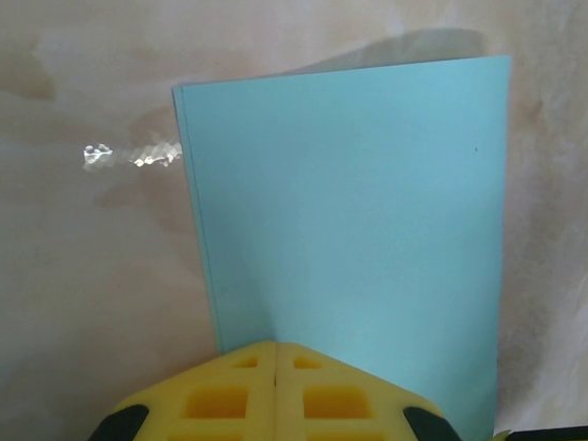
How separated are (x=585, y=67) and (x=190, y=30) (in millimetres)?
155

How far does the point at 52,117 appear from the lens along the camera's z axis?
2.21 inches

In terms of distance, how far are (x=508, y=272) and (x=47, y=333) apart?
145mm

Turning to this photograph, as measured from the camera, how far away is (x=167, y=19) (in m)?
0.06

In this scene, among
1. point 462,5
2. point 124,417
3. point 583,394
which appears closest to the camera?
point 124,417

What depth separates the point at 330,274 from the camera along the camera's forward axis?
0.305ft

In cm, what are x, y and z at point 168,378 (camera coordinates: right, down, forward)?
(-2.3, 3.0, 7.6)

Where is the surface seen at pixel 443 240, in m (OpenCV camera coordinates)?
(0.041, 0.006, 0.116)

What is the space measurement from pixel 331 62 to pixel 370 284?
52 mm

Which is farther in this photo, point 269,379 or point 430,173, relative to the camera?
point 430,173

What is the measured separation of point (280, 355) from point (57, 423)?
0.133 feet

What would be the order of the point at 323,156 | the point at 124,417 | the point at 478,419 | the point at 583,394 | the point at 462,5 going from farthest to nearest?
the point at 583,394 > the point at 478,419 > the point at 462,5 > the point at 323,156 > the point at 124,417

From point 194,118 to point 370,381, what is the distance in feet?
0.18

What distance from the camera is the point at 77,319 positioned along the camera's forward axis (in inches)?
2.52

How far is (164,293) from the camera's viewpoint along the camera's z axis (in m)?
0.07

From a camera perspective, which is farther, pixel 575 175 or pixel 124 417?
pixel 575 175

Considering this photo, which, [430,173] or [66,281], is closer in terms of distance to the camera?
[66,281]

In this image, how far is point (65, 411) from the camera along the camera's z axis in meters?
0.07

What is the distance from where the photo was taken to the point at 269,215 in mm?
80

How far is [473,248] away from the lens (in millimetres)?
127

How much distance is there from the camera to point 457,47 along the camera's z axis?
108 mm

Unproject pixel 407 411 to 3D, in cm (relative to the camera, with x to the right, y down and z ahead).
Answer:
(1.7, 2.9, 6.4)
